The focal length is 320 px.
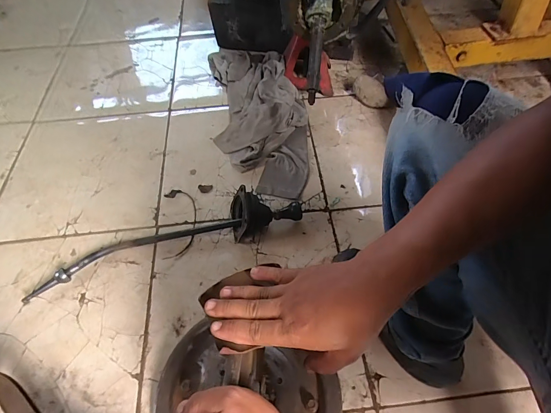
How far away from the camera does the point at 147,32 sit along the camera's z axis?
1.115 meters

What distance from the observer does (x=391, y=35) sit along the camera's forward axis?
1.078 metres

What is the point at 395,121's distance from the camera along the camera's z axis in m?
0.388

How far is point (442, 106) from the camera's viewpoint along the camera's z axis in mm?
334

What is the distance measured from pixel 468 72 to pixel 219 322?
99.0 centimetres

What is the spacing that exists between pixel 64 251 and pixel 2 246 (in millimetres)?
132

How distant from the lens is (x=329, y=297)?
0.276 meters

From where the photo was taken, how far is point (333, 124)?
904mm

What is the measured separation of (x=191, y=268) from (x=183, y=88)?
1.889 feet

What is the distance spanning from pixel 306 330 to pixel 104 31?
1.276 metres

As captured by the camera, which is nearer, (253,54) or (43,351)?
(43,351)

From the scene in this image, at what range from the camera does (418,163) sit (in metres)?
0.357

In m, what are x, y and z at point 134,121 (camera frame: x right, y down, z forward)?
(-0.388, -0.233, 0.888)

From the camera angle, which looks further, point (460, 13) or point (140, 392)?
point (460, 13)

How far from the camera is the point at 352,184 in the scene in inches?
31.18

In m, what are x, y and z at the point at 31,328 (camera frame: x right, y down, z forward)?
(-0.464, 0.233, 0.615)

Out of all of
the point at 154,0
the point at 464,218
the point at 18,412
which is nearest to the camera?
the point at 464,218

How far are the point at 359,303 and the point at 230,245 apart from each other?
1.575 feet

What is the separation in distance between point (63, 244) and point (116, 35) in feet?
2.588

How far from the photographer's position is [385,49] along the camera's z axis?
105.6cm

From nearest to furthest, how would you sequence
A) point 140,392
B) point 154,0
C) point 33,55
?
point 140,392, point 33,55, point 154,0

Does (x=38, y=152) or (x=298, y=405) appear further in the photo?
(x=38, y=152)

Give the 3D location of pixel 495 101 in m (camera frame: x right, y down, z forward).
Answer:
(0.226, -0.107, 0.332)
